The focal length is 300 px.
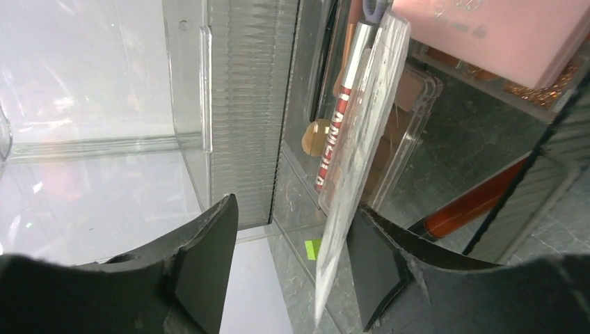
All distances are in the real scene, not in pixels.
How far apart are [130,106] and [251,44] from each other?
618 millimetres

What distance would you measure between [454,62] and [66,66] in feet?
2.17

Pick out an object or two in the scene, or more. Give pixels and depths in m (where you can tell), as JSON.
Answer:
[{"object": "brown eyeshadow palette", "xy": [410, 104], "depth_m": 0.158}, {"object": "red handle", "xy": [473, 205], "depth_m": 0.129}, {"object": "red-and-white pencil", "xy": [339, 111], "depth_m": 0.208}, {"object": "pink compact", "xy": [487, 35], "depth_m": 0.106}, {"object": "peach sponge", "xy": [314, 137]}, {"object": "acrylic organiser", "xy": [236, 104]}]

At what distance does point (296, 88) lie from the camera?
438mm

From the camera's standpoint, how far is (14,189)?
64.2 cm

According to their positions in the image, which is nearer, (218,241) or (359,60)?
(218,241)

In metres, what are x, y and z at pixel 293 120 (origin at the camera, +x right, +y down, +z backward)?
(0.000, -0.073, -0.460)

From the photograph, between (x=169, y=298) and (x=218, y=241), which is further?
(x=218, y=241)

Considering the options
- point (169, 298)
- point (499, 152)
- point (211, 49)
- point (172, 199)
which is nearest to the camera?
point (169, 298)

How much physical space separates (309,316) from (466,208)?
42.0 cm

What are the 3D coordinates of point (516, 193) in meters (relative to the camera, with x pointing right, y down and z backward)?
(0.063, 0.007, -0.085)

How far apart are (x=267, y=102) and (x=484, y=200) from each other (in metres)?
0.12

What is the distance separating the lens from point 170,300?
6.8cm

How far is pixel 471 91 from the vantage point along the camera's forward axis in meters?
0.19

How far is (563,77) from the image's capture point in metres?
0.09

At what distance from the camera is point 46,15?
1.551 feet

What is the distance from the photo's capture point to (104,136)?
716 millimetres

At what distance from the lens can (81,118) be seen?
25.84 inches
